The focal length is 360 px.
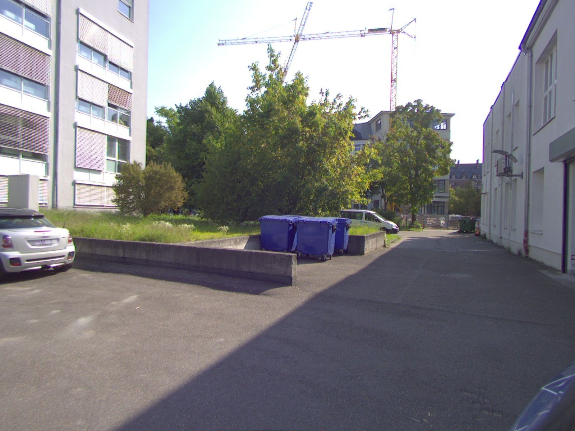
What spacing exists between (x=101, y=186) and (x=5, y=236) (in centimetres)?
1596

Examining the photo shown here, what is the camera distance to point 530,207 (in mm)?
14823

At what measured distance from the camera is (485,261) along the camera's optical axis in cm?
1251

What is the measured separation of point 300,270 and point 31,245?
5.92 meters

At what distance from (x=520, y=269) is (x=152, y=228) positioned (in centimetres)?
1057

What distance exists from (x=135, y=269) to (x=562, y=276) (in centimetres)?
1088

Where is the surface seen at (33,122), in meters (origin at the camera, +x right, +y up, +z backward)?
(-13.40, 4.72, -18.03)

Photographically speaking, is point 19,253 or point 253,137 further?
point 253,137

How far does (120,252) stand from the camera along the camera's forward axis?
27.9 feet

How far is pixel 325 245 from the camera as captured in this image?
37.1 ft

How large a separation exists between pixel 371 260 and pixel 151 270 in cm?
716

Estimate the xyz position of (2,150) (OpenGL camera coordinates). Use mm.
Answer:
(-13125, 2885, -15652)

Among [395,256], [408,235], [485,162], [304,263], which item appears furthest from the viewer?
[485,162]

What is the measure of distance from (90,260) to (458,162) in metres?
41.8

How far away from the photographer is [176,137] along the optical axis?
31.6 m

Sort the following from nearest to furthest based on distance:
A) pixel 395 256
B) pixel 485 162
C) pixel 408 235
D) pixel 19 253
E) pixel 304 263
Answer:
pixel 19 253 < pixel 304 263 < pixel 395 256 < pixel 408 235 < pixel 485 162

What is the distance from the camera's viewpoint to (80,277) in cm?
711

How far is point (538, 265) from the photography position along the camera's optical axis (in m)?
11.7

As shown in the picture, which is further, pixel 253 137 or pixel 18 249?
pixel 253 137

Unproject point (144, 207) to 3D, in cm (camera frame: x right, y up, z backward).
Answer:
(-758, 40, -1845)

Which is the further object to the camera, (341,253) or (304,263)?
(341,253)

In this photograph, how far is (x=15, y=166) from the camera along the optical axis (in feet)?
52.8

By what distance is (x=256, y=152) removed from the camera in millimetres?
18433
